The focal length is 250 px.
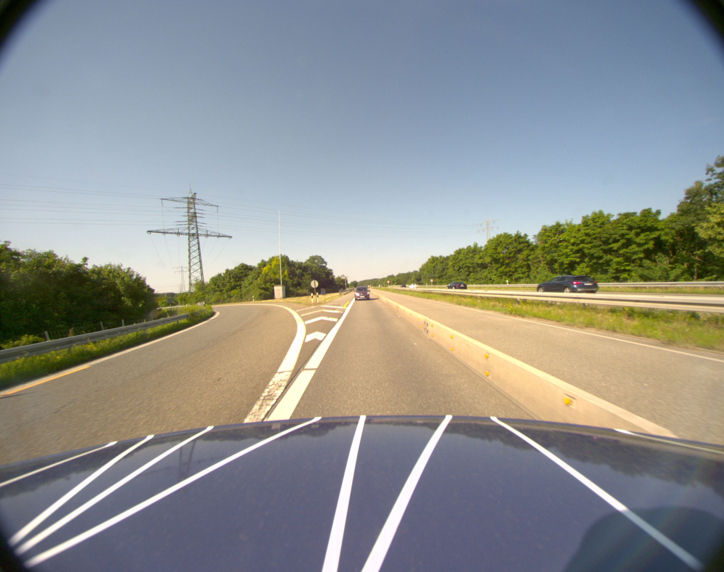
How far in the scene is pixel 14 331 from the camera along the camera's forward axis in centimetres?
1039

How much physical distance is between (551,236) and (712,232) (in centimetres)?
1668

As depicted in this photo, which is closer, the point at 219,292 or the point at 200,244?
the point at 219,292

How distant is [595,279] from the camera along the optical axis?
16.1 meters

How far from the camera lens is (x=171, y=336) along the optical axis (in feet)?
40.3

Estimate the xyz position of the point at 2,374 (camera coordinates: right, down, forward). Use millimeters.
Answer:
(-8450, 1999, 5953)

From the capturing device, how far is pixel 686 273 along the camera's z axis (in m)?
23.7

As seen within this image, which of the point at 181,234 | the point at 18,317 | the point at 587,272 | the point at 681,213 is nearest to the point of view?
the point at 18,317

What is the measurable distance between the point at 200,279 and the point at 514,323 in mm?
76922

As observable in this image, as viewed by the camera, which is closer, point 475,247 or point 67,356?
point 67,356

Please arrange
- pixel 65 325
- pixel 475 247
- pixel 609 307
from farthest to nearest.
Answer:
pixel 475 247
pixel 65 325
pixel 609 307

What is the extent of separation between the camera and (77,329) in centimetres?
1404

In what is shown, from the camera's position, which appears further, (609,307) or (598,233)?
(598,233)

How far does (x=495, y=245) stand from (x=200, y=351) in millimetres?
48046

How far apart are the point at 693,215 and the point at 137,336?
37.7m

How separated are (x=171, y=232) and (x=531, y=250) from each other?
282 ft

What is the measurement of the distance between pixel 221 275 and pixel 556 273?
68.5 meters

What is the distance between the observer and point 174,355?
25.0 ft

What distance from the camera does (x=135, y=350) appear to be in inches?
368

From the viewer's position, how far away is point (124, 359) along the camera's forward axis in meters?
7.91

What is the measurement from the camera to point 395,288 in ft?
178

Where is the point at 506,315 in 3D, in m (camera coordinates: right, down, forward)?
(6.40, 1.20, 11.40)

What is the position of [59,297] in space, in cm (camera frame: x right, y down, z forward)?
(-1763, 49, 1477)
